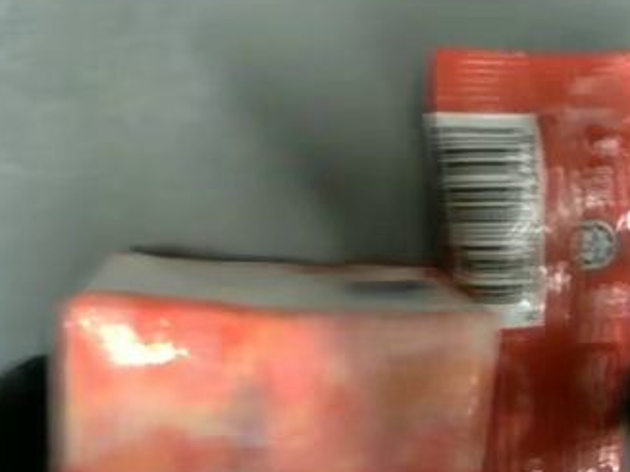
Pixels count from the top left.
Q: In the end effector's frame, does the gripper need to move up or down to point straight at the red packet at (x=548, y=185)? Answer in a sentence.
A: In the end effector's frame, pointing straight at the red packet at (x=548, y=185) requires the gripper to move up.
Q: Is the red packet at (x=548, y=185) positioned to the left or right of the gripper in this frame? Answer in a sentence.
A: With the gripper as reference, the red packet at (x=548, y=185) sits to the right.
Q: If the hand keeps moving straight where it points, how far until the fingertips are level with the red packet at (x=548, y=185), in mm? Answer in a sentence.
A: The remaining forward travel before the fingers are even with the red packet at (x=548, y=185) is 8 millimeters.
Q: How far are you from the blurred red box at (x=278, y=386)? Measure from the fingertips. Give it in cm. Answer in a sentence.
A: The separation between the fingertips and the blurred red box at (x=278, y=386) measures 2.5 centimeters.
